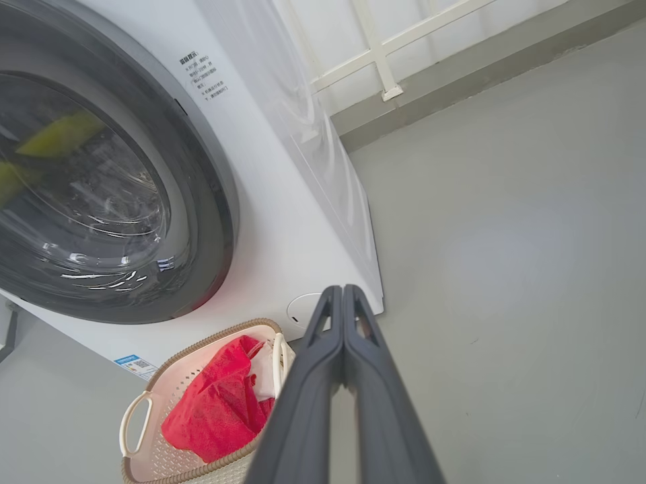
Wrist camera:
More than 6 inches between the camera and pixel <618, 372>? Answer yes or no.
Yes
Tell me the depth offset from pixel <11, 284> to pixel <105, 386>. No need to be exact.
~13 inches
Could you work out the distance between pixel <11, 284> and pixel <105, 386>? No need to be exact.
~18 inches
Using depth, how far is pixel <618, 372> from pixel <267, 260>? No need to be exact.
~18 inches
how far away is pixel <289, 80> from the camera in this shot
No need to be exact.
~20 inches
For this image, determine the depth of pixel <267, 260>. No need to be exact.
~19 inches
Tell me how far into the scene pixel <635, 267> sits, measured from the camera. No need to be exact.
~17 inches
Work out how far pixel <422, 320> is from the camera's viewpoint. No need to be exact.
~21 inches
